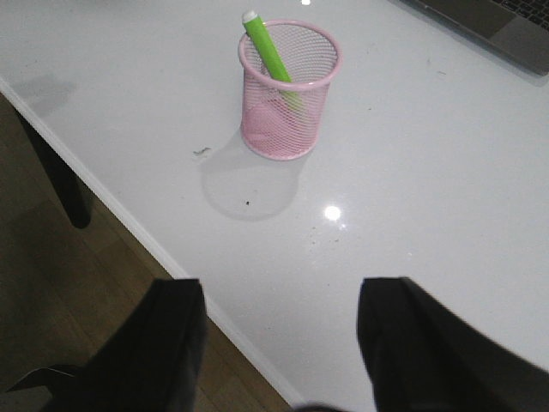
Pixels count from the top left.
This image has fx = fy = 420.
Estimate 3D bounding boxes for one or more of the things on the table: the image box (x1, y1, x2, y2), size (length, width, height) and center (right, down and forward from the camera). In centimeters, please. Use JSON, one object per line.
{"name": "pink mesh pen holder", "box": [238, 20, 341, 160], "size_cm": [8.7, 8.4, 10.2], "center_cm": [0.9, -10.6, 40.3]}

